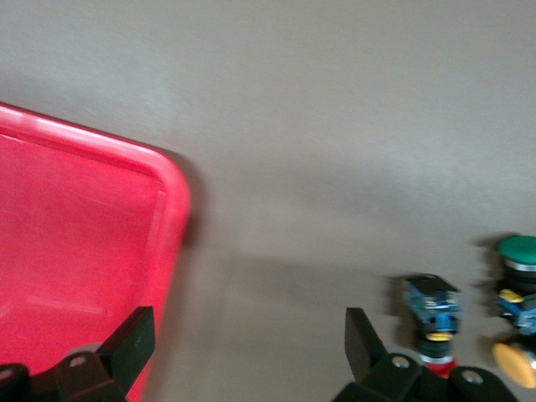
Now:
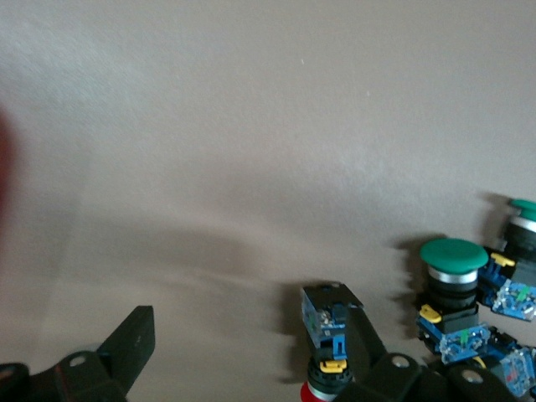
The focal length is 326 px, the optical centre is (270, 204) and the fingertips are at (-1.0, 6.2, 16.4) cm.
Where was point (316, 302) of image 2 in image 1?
[422, 289]
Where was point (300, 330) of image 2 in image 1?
[405, 312]
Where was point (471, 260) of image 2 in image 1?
out of view
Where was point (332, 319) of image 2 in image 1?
[437, 301]
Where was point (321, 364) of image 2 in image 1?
[427, 335]
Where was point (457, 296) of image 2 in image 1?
[532, 281]
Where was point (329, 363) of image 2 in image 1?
[434, 334]
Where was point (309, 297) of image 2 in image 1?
[414, 286]
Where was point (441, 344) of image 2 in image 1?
[520, 320]
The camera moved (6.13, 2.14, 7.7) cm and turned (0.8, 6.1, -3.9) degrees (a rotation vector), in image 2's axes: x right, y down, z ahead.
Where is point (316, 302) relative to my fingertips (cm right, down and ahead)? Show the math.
In image 1: (422, 289)
Lens distortion: small
With the camera's turn undone = (422, 289) rotated by (-0.8, -6.1, 3.9) degrees = (376, 299)
Parallax in x = 376 - 316 = 60 px
Pixels from centre = 376 - 270 = 106 px
Depth = (focal length * move right - pixels from centre * move ahead) / parallax = (326 * 6.13 - 106 * 7.7) / 60 = (1998.38 - 816.2) / 60 = 1182.18 / 60 = 19.7 cm
Right of the camera = (x - centre x) * depth / focal length = (316 - 270) * 19.7 / 326 = 2.8 cm
Down from the camera = (y - centre y) * depth / focal length = (302 - 204) * 19.7 / 326 = 5.9 cm
Offset = (right, down, depth) - fingertips = (2.8, 5.9, 19.7) - (-1.0, 6.2, 16.4) = (3.8, -0.3, 3.3) cm
Between the fingers? no
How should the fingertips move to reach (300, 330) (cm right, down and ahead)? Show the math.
In image 1: (405, 312)
Lens distortion: small
With the camera's turn undone = (405, 312) rotated by (-0.8, -6.1, 3.9) degrees = (359, 321)
Parallax in x = 359 - 300 = 59 px
Pixels from centre = 359 - 270 = 89 px
Depth = (focal length * move right - pixels from centre * move ahead) / parallax = (326 * 6.13 - 89 * 7.7) / 59 = (1998.38 - 685.3) / 59 = 1313.08 / 59 = 22.3 cm
Right of the camera = (x - centre x) * depth / focal length = (300 - 270) * 22.3 / 326 = 2.1 cm
Down from the camera = (y - centre y) * depth / focal length = (330 - 204) * 22.3 / 326 = 8.6 cm
Offset = (right, down, depth) - fingertips = (2.1, 8.6, 22.3) - (-1.0, 6.2, 16.4) = (3.1, 2.4, 5.9) cm
Between the fingers? no
